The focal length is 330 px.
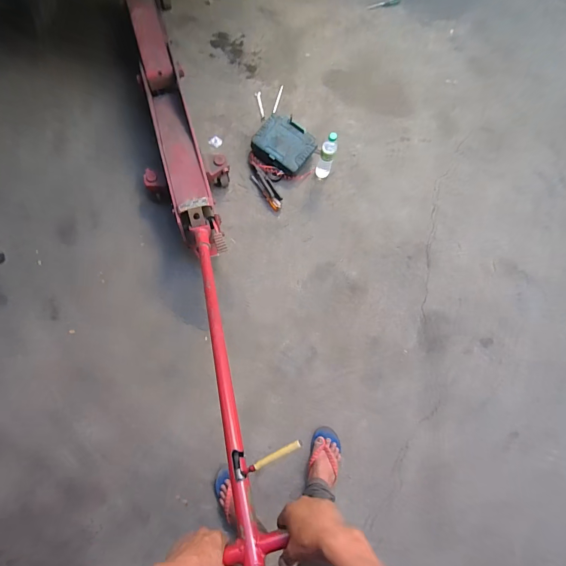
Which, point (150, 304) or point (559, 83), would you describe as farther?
point (559, 83)

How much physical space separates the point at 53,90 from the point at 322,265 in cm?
134.1

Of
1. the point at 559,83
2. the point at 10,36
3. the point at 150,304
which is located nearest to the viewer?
the point at 150,304

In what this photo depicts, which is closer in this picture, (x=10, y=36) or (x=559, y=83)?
(x=10, y=36)

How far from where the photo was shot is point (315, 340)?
125.6cm

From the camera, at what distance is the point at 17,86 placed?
140.2 centimetres

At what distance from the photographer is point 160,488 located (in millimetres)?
1050

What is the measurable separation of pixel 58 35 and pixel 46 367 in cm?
132.4

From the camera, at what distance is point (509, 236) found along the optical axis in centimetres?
142.0

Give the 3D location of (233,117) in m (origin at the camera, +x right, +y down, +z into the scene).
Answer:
(-0.223, -0.702, 1.511)

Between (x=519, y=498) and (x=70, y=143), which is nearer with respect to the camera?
(x=519, y=498)

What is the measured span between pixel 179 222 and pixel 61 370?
0.688 m

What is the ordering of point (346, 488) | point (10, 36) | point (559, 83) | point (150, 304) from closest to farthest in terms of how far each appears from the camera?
point (346, 488) → point (150, 304) → point (10, 36) → point (559, 83)

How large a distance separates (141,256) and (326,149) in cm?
81.8

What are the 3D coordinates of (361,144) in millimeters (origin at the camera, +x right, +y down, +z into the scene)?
(326, -573, 1503)

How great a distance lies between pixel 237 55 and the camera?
5.248 ft

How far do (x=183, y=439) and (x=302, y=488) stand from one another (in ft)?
1.478

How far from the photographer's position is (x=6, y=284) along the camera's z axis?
1.217m

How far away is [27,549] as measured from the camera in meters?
0.950

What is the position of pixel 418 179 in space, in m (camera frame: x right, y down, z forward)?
(0.545, -0.410, 1.453)

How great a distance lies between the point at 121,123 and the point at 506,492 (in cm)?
212.3

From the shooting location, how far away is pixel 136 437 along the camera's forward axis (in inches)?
43.23

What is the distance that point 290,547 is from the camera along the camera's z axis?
442 mm
